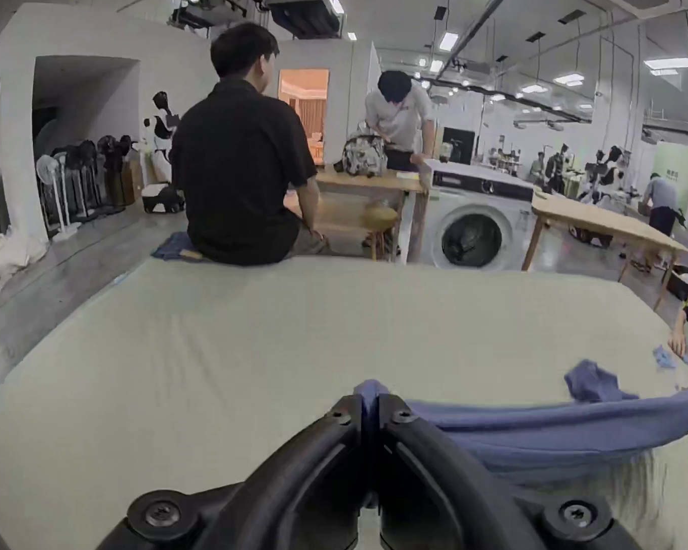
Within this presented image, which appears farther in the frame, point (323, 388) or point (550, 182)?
point (550, 182)

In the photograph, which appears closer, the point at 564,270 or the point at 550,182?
the point at 564,270

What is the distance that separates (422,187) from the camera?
1.432 metres

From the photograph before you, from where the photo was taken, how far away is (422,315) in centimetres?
72.2

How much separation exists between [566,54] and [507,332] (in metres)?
8.682

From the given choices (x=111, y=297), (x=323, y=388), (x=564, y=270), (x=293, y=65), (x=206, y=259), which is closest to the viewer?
(x=323, y=388)

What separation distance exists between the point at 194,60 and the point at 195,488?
6.472m

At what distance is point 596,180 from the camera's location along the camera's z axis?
10.404 ft

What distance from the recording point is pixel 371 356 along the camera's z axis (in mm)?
581

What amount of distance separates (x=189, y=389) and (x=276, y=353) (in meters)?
0.191

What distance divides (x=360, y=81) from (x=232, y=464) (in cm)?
656.2

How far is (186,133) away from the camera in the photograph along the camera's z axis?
0.715 metres

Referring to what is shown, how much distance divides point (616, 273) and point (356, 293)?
3.649 metres

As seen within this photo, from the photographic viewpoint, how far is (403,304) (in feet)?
2.528

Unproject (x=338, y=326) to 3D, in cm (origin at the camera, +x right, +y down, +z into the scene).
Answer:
(-1.2, 12.0, 66.5)

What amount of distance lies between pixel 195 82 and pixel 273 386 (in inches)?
243.58

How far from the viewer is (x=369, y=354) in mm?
586

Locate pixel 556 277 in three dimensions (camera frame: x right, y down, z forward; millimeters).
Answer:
(852, 12, 945)

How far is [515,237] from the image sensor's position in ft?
4.619

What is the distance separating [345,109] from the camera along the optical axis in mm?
5526

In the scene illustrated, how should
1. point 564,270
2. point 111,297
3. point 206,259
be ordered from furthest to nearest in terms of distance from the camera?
point 564,270 > point 206,259 > point 111,297

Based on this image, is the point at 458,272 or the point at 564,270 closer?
the point at 458,272

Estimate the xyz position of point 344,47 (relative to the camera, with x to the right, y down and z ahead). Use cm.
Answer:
(-8.7, -482.3, 484.8)
